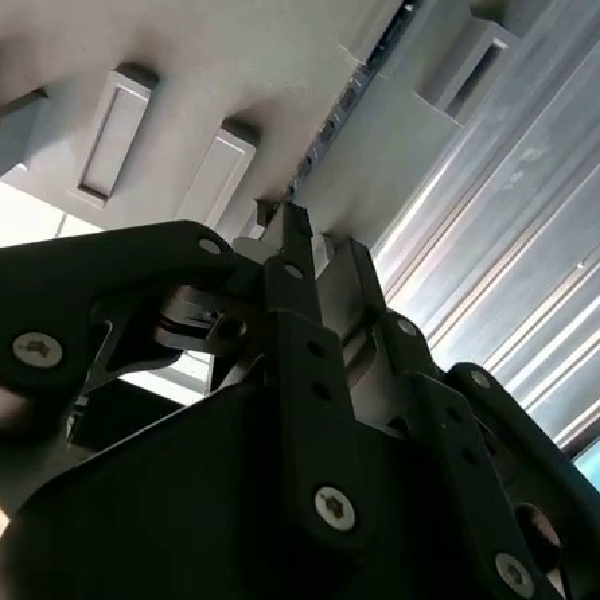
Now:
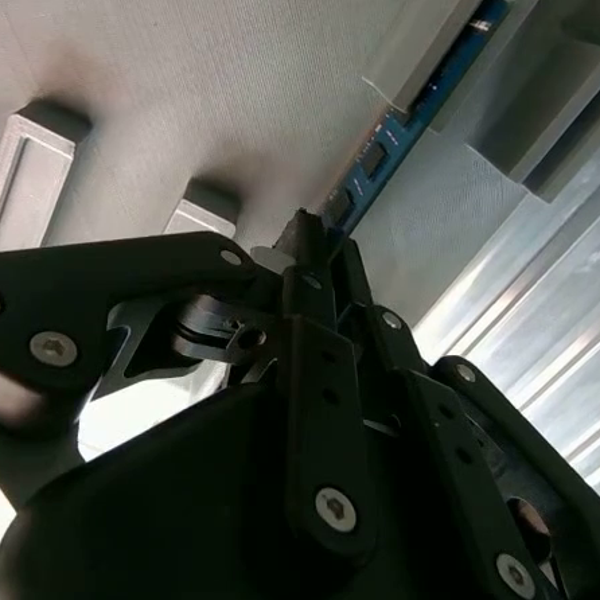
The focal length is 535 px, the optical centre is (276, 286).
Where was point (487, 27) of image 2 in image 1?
[411, 8]
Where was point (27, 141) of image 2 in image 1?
[119, 90]
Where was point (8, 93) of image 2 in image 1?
[105, 58]
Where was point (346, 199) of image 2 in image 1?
[329, 127]
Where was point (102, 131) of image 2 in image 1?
[166, 84]
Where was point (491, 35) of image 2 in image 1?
[415, 13]
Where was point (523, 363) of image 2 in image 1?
[469, 264]
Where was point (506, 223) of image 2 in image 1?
[447, 151]
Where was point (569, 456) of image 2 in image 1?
[512, 345]
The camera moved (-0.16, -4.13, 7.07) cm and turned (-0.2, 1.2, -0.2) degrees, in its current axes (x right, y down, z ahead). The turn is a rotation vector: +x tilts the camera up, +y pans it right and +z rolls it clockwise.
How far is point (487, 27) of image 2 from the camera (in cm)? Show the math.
Same point in image 1: (411, 8)
Lens distortion: small
Without the rotation = (411, 8) rotated by (0.2, -1.2, 0.2) degrees = (400, 7)
Parallax in x = 400 - 487 = -87 px
Pixels from centre = 400 - 276 = 124 px
Depth = (focal length · move right - pixels from centre · move ahead) / parallax = (535 · (-0.16) - 124 · 7.07) / (-87) = (-85.6 - 876.68) / (-87) = -962.28 / (-87) = 11.1 cm
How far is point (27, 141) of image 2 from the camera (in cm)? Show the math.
Same point in image 1: (119, 90)
Lens distortion: small
Without the rotation = (119, 90) rotated by (0.2, -1.2, 0.2) degrees = (107, 86)
Parallax in x = 107 - 27 = 80 px
Pixels from centre = 107 - 276 = -169 px
Depth = (focal length · move right - pixels from centre · move ahead) / parallax = (535 · (-0.16) - (-169) · 7.07) / 80 = (-85.6 - (-1194.83)) / 80 = 1109.23 / 80 = 13.9 cm
